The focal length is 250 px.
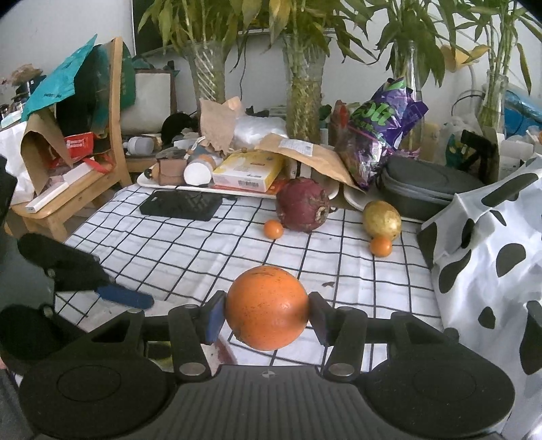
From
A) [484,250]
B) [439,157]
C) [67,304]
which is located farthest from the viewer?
[439,157]

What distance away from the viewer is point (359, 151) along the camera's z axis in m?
0.409

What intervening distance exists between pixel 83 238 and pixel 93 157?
0.538m

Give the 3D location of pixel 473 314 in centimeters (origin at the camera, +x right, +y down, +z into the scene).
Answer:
(22.6, 8.7, 20.0)

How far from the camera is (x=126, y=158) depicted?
87.7 cm

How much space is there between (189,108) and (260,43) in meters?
0.437

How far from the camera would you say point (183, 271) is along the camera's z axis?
0.313 m

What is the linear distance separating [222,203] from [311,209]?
6.99 inches

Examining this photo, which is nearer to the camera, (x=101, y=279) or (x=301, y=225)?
(x=101, y=279)

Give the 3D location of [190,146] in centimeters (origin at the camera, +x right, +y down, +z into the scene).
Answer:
(-19.2, -22.1, 57.9)

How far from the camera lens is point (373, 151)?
0.396 meters

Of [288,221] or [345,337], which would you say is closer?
[345,337]

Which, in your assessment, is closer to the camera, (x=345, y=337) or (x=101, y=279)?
(x=345, y=337)

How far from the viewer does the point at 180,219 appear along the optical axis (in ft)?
1.331

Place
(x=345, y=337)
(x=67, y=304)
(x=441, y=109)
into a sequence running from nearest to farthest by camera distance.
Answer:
(x=345, y=337)
(x=67, y=304)
(x=441, y=109)

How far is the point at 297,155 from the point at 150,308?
0.311 metres

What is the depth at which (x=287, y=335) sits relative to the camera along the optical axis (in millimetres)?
120

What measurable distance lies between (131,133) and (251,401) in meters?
1.126

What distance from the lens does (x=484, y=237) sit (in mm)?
221

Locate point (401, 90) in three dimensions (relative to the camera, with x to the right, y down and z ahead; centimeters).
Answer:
(22.7, -24.9, 33.9)

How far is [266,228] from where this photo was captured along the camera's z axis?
355 mm

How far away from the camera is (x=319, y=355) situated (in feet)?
0.719

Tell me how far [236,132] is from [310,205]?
0.955 feet
